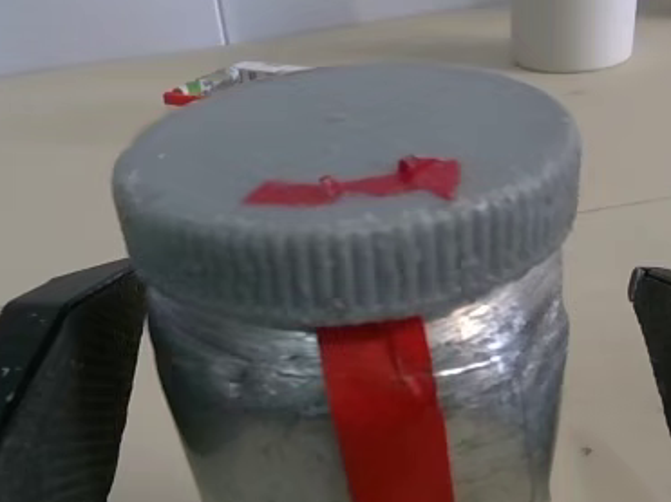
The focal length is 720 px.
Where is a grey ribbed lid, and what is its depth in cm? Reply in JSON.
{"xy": [355, 259], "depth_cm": 5.7}
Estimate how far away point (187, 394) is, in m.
0.08
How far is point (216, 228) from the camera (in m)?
0.06
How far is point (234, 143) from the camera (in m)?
0.07
